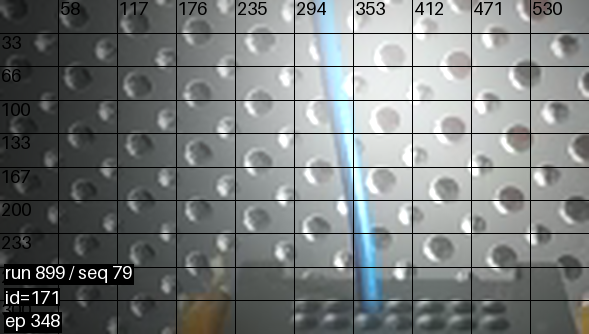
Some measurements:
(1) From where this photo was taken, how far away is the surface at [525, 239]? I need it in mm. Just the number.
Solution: 314
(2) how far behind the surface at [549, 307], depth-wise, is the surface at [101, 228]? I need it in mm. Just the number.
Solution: 240
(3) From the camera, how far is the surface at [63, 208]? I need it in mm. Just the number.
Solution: 361
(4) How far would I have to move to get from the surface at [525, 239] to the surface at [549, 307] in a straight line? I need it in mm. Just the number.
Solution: 202
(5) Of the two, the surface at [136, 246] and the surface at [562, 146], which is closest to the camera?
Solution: surface at [562, 146]
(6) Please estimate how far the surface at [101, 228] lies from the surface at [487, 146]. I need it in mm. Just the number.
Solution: 135
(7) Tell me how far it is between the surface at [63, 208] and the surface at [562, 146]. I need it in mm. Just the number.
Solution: 170
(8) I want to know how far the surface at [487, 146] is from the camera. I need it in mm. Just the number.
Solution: 307
